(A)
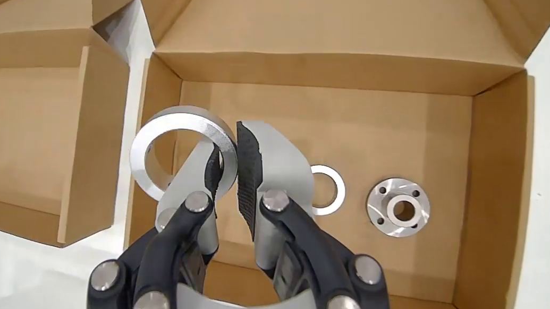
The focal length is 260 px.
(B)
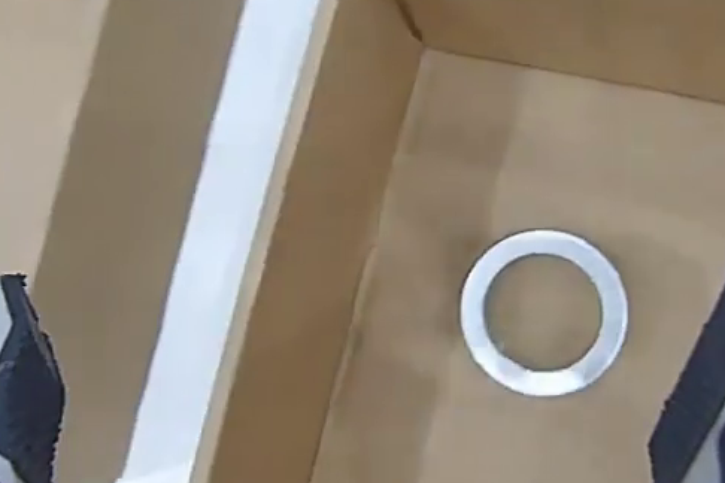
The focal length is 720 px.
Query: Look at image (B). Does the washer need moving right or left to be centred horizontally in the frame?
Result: Left.
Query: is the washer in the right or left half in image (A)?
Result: Right.
